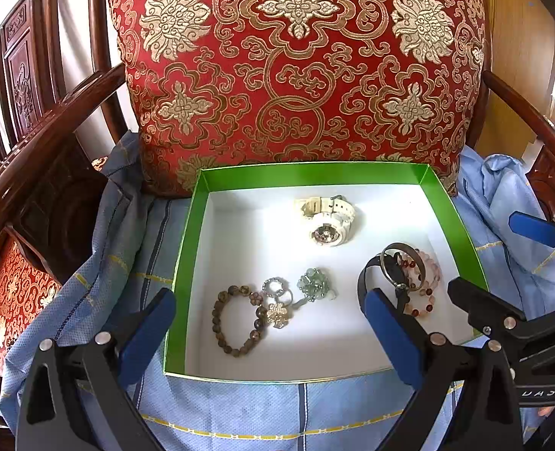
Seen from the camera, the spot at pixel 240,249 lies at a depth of 26.0 centimeters.
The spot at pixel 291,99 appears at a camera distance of 18.8 centimeters.
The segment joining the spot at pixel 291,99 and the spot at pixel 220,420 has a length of 29.8 centimeters.
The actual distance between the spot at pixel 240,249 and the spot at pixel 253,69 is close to 18.7 centimeters.
